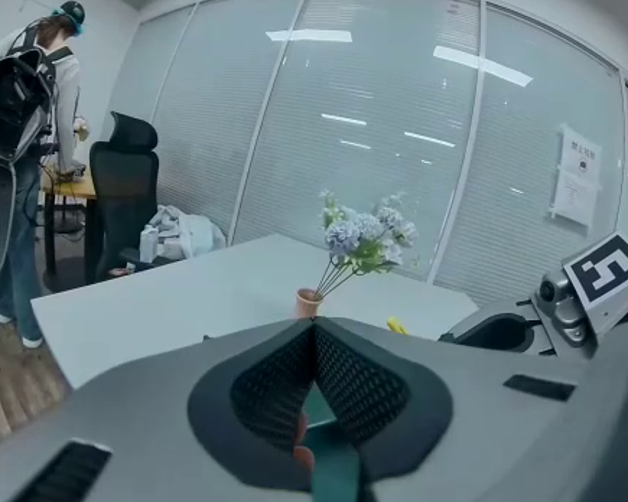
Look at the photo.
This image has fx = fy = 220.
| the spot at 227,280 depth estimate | 56.5 cm |
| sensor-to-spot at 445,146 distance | 84.4 cm |
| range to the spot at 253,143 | 111.9 cm |
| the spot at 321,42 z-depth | 87.6 cm |
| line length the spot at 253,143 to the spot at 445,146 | 102.2 cm |
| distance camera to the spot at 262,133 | 109.5 cm |
